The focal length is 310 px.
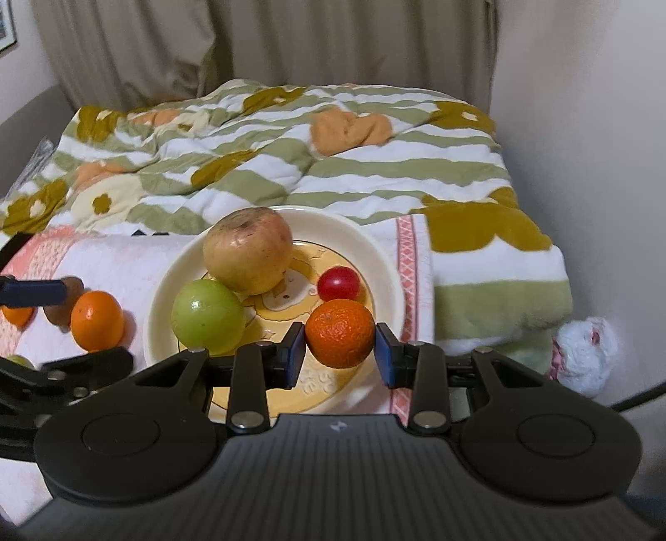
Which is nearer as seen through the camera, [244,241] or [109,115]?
[244,241]

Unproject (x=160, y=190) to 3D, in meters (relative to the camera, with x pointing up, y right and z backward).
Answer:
(0.170, -0.456, -0.702)

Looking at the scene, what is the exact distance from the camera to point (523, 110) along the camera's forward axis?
76.4 cm

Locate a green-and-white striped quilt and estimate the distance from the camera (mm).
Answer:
[291, 137], 715 mm

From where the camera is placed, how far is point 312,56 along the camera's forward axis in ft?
3.686

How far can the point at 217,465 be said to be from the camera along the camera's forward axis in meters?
0.042

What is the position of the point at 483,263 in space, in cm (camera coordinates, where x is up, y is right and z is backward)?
(-0.9, 19.2, -37.7)

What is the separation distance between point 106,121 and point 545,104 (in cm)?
145.5

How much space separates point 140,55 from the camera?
3.170 ft

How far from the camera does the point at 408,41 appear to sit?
101.9 centimetres

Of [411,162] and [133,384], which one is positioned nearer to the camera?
[133,384]

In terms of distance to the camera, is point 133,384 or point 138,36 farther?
point 138,36

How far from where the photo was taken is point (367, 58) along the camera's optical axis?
3.609 ft

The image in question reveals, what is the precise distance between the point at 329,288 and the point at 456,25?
1.257 m

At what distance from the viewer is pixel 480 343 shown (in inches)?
14.76

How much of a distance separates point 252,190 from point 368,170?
265mm

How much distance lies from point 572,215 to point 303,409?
2.370ft

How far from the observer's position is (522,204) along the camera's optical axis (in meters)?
0.852

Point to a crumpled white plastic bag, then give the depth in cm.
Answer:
[585,353], 42.5 cm
